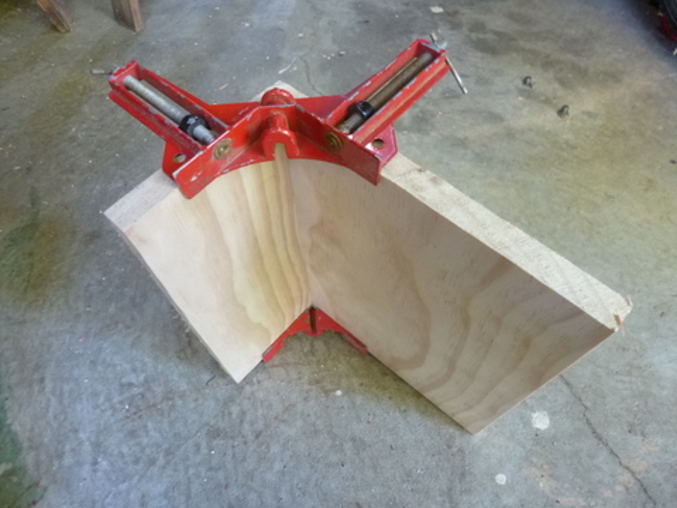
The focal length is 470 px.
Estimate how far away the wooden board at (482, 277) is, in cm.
39.0
